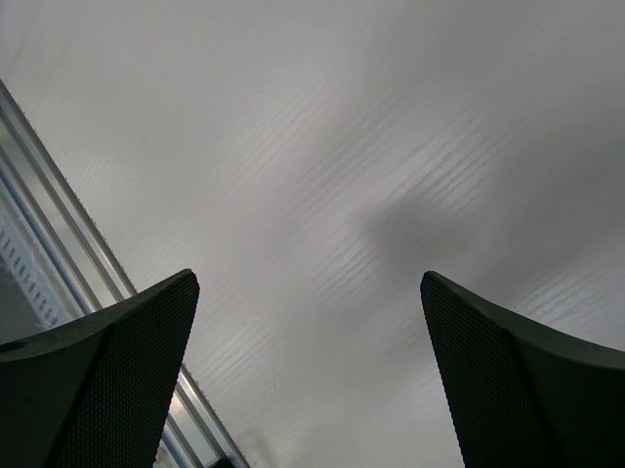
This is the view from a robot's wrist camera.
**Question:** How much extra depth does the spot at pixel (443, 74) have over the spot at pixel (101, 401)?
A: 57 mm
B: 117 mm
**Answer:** B

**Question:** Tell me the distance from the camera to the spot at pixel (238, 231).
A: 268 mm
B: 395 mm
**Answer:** A

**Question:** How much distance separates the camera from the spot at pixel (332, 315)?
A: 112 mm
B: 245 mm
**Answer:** B

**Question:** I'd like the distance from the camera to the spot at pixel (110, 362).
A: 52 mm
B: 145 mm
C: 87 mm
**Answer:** C

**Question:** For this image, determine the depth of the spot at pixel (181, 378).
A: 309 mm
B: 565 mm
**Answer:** A

